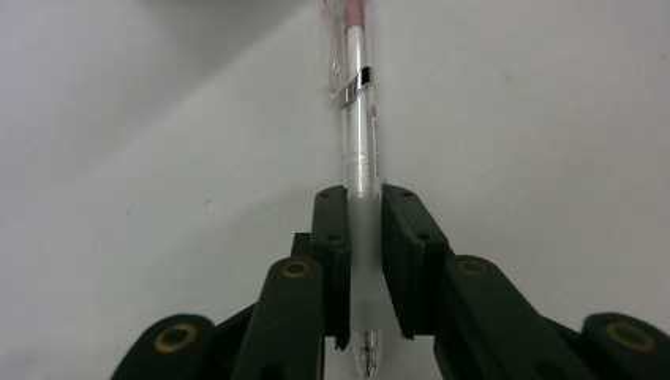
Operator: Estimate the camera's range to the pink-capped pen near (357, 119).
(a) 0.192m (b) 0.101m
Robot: b
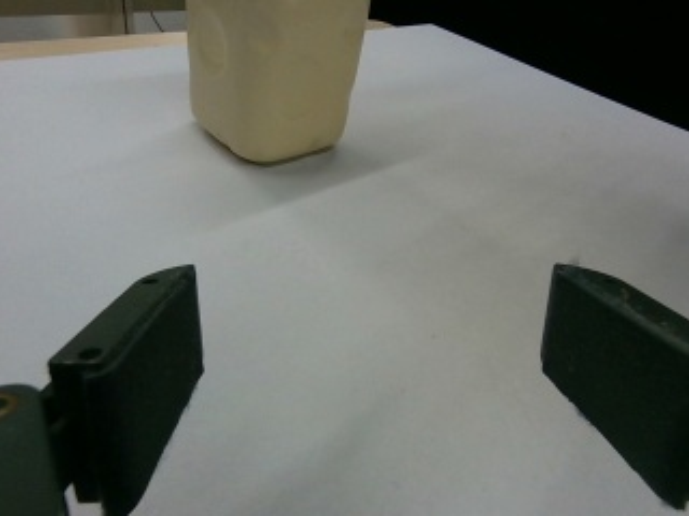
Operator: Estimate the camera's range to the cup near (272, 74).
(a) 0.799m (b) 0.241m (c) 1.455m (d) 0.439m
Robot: b
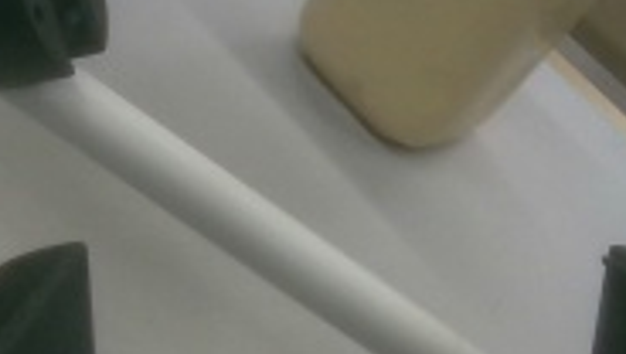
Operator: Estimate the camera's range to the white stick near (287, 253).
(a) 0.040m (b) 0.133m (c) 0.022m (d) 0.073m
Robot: b
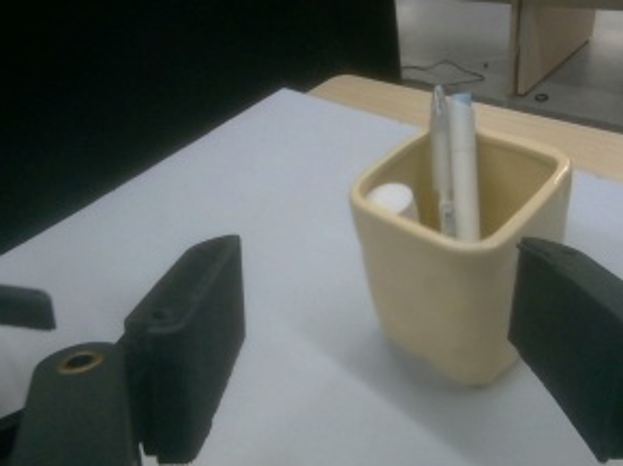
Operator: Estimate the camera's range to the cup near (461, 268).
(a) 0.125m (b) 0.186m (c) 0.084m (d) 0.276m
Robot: b
